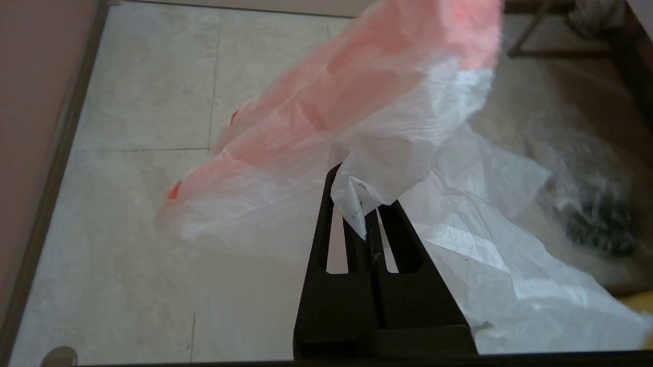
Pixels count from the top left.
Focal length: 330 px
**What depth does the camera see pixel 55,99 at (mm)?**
about 733mm

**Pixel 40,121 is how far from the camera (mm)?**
about 689mm

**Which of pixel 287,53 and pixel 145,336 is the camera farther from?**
pixel 287,53

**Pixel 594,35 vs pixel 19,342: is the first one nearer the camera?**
no

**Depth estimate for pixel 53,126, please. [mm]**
about 722mm

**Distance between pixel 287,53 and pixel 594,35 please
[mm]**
about 987mm

